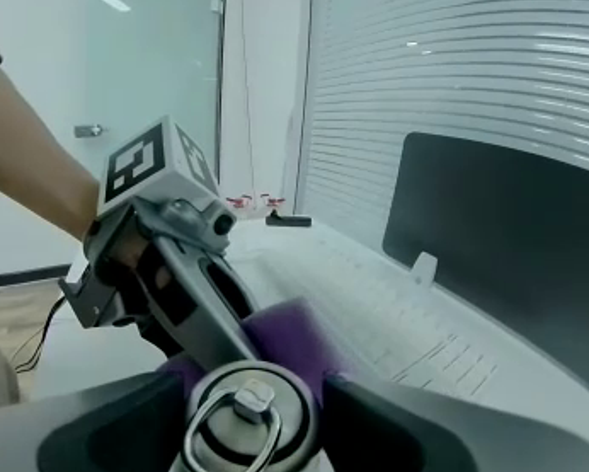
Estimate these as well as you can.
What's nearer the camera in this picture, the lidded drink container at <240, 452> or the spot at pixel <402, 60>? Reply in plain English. Between the lidded drink container at <240, 452> and the spot at pixel <402, 60>, the one more in the foreground is the lidded drink container at <240, 452>.
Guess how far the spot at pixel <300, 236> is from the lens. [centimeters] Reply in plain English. From the lens, the spot at pixel <300, 236> is about 60.7 centimeters away.
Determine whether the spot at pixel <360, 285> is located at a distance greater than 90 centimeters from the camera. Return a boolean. false
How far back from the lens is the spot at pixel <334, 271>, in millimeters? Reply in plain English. Looking through the camera, the spot at pixel <334, 271> is about 445 millimeters away.
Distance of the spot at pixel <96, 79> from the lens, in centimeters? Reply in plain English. The distance between the lens and the spot at pixel <96, 79> is 107.6 centimeters.
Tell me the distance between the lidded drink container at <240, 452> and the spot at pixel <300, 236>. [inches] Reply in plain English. From the lidded drink container at <240, 452> to the spot at pixel <300, 236> it is 21.4 inches.
